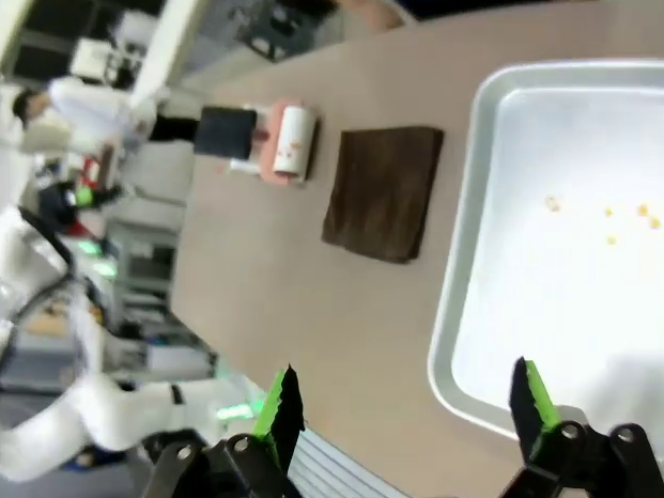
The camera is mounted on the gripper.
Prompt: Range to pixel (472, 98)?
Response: Roughly 403 millimeters

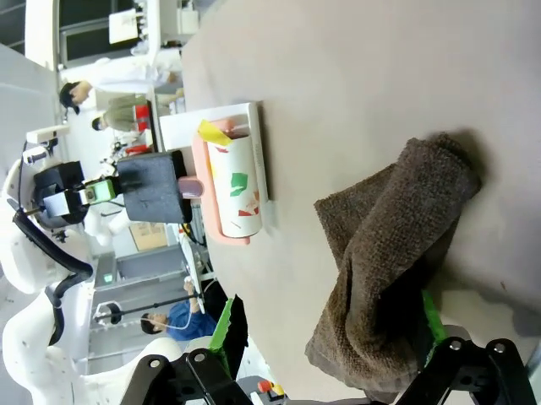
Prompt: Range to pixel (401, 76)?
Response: Roughly 133 millimeters

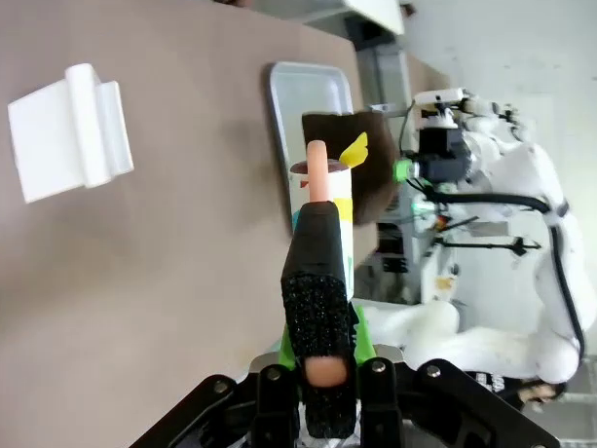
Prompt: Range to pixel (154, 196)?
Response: Roughly 422 millimeters

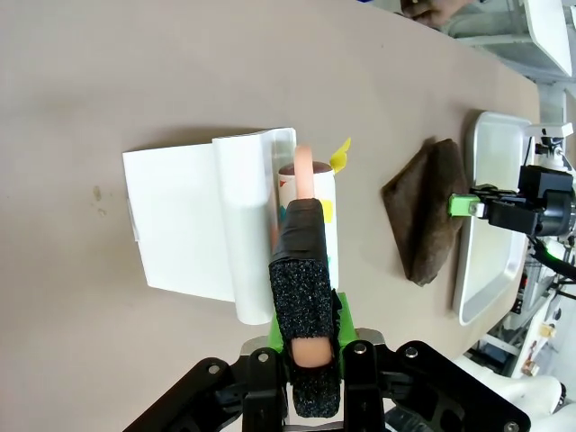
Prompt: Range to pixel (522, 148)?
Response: Roughly 564 millimeters

